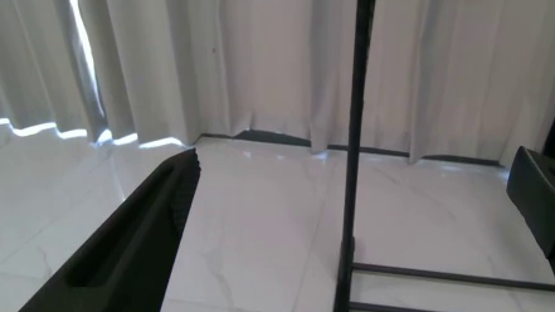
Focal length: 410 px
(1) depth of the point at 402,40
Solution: ~153.8 centimetres.
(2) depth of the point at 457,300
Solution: ~100.5 centimetres.
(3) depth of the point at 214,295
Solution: ~105.1 centimetres.
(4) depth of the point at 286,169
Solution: ~163.0 centimetres.
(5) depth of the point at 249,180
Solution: ~155.3 centimetres.
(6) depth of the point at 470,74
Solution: ~154.3 centimetres.
